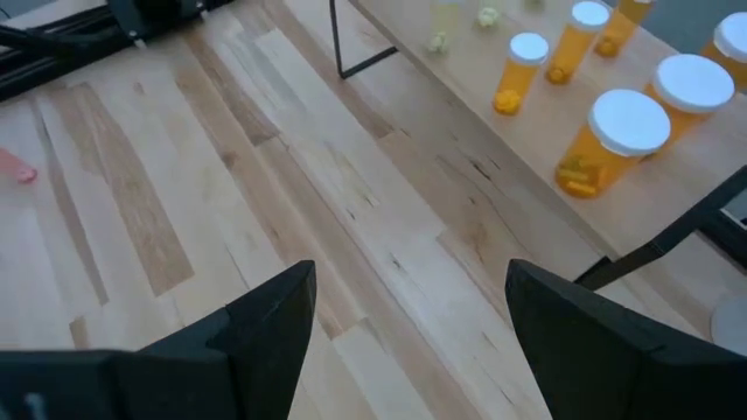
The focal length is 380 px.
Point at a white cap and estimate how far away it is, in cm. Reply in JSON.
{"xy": [628, 120], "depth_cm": 22.3}
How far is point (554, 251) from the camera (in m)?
0.414
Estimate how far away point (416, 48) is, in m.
0.352
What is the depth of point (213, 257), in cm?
42.4
